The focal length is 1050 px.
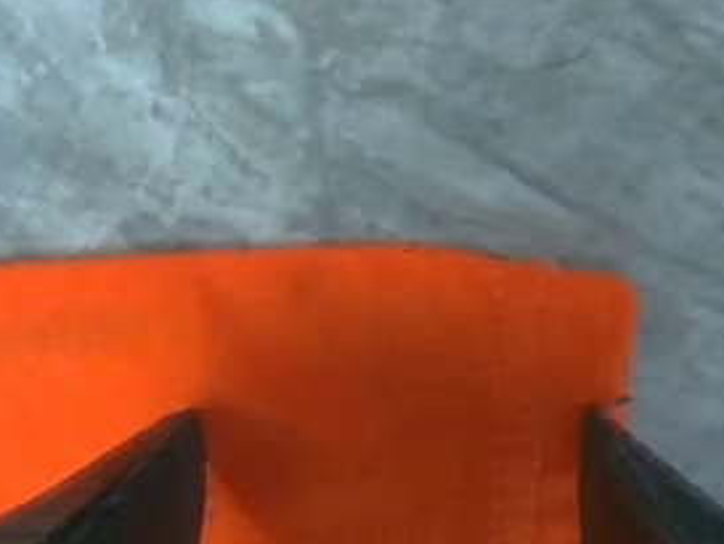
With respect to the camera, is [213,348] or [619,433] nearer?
[619,433]

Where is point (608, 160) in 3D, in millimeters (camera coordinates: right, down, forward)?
(34, -15, 143)

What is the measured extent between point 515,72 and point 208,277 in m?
0.051

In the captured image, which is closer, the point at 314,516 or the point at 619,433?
the point at 619,433

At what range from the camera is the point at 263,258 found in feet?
0.485

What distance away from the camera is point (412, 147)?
0.143m

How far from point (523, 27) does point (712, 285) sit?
0.153 ft

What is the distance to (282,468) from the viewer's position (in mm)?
159

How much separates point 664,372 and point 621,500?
4.7cm

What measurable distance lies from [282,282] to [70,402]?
0.037 metres

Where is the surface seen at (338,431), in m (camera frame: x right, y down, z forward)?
(-0.003, 0.024, 0.157)

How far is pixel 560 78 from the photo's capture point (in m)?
0.139

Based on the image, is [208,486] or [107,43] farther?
[208,486]

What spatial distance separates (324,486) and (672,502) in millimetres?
68

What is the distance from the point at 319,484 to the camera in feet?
0.524

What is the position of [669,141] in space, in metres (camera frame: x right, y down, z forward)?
(0.042, -0.018, 0.142)

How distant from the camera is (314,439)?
15.7 cm

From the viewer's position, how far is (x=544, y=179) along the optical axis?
14.4 centimetres

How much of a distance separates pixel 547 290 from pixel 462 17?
0.040 metres

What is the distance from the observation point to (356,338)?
0.152 m

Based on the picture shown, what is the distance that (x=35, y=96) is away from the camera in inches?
5.53
